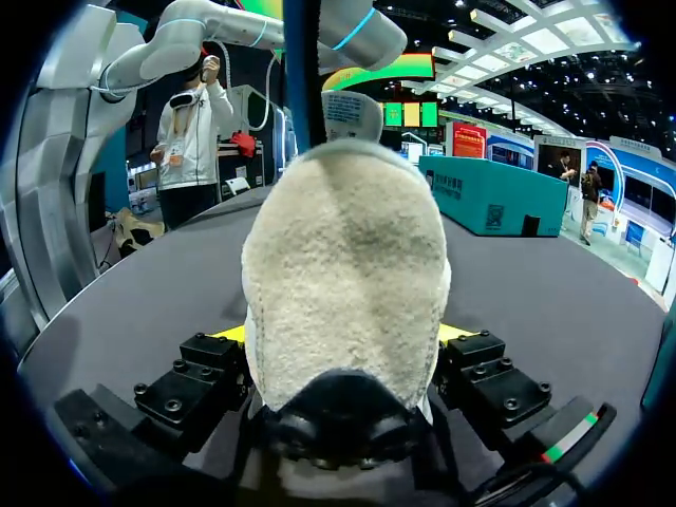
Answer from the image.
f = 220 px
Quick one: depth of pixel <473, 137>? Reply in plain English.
I'd say 5403 mm.
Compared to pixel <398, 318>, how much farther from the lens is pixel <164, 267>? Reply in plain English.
About 173 mm further away.
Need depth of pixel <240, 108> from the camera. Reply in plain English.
Around 3864 mm.
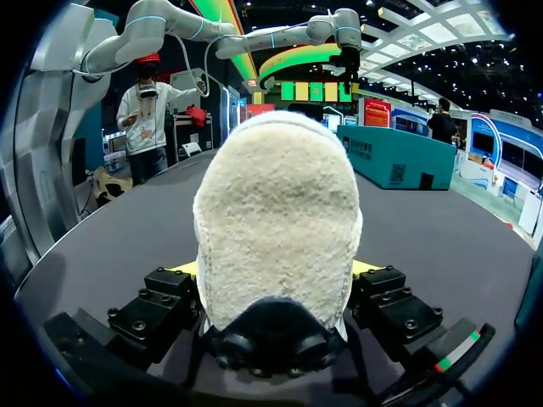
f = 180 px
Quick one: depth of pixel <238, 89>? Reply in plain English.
I'd say 5201 mm.
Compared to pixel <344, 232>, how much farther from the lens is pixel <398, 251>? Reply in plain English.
About 110 mm further away.
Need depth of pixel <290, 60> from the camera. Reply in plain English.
Around 4310 mm.
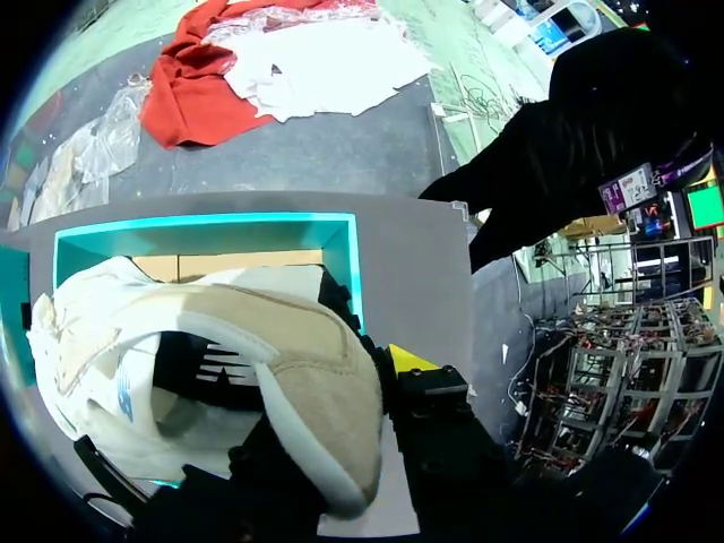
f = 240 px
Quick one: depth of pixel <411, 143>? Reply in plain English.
I'd say 1390 mm.
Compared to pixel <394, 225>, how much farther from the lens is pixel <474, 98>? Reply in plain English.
About 1349 mm further away.
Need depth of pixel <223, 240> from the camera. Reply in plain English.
Around 219 mm.
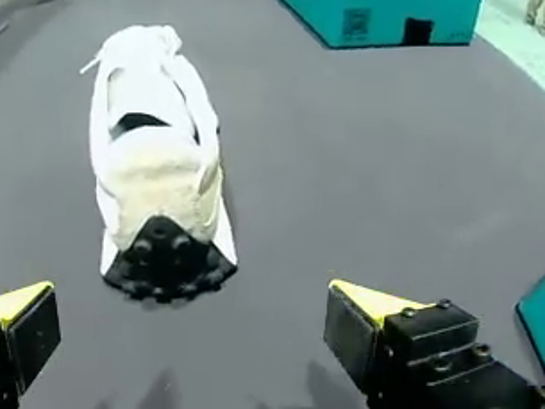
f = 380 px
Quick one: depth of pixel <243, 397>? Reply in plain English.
I'd say 205 mm.
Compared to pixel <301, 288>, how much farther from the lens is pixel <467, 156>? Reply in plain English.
About 109 mm further away.
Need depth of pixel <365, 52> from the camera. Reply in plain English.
Around 500 mm.
